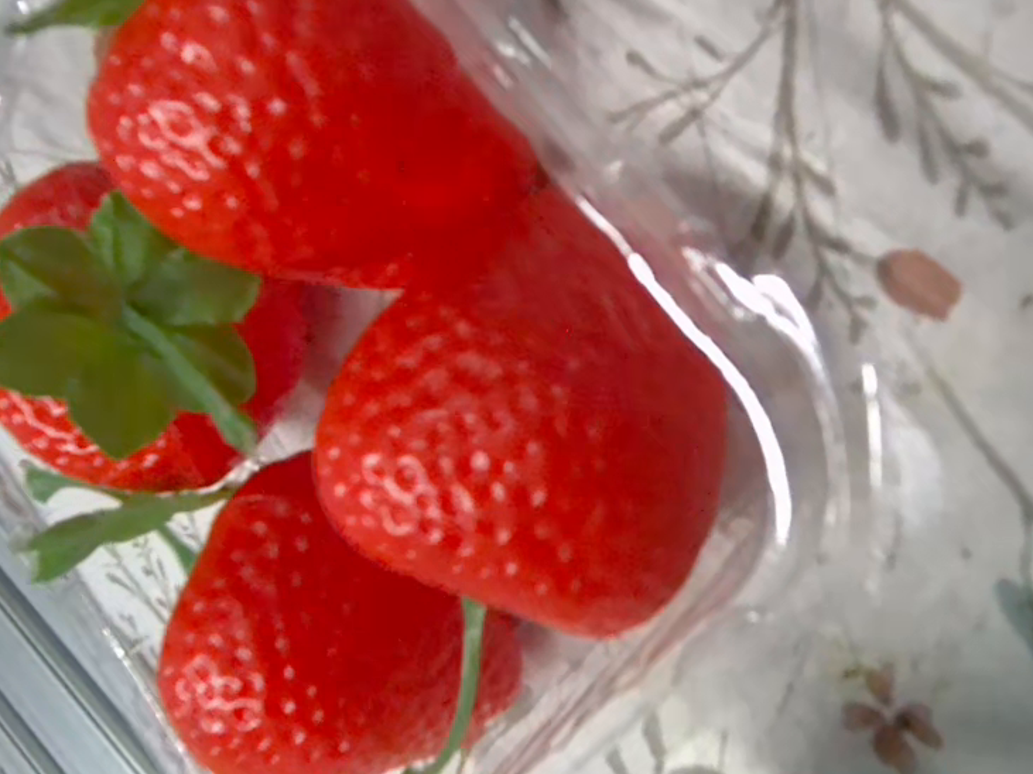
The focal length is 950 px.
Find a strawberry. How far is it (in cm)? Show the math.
Location: (314, 654)
Endpoints: (196, 563), (429, 754)
Size in the image = sqrt((429 - 196)^2 + (754 - 563)^2) = 301 px
Real size ≈ 3.4 cm
Distance = focal length * real size / size in the image = 950 * 3.4 / 301 = 10.7 cm
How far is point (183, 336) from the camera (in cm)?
10.7
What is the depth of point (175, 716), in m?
0.110
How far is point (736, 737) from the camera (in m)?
0.115
